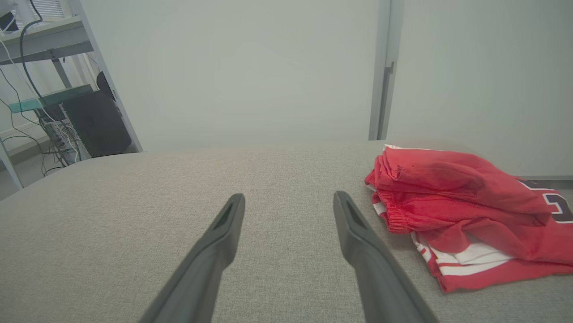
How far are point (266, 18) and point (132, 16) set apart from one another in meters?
0.452

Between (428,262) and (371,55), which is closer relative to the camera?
(428,262)

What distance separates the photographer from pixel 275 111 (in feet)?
2.692

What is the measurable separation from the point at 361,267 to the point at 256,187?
30.1 centimetres

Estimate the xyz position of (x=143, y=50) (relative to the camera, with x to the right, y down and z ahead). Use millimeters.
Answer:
(-507, -457, 760)

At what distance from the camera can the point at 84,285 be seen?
0.250m

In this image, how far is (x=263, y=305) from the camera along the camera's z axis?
214 mm

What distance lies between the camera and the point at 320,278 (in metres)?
0.228

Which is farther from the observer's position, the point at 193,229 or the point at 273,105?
the point at 273,105

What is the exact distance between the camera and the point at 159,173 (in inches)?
17.78

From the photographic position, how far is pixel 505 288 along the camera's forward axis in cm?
20.3

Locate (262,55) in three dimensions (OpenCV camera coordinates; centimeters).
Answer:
(-7.9, -41.2, 72.8)

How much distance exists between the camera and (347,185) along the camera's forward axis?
347mm

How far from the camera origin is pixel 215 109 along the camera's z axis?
844mm

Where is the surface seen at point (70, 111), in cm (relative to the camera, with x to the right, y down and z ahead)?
(-128.7, -41.0, 126.3)

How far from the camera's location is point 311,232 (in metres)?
0.275

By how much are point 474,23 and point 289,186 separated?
740 mm

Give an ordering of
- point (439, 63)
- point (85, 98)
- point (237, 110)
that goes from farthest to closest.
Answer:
point (85, 98) → point (237, 110) → point (439, 63)

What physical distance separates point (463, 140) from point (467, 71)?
23.9 cm

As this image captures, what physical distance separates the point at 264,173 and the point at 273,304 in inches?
9.12

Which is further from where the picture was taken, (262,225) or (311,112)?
(311,112)

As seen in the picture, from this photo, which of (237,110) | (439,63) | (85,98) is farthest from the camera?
(85,98)

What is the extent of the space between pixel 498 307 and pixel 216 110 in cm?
88.7
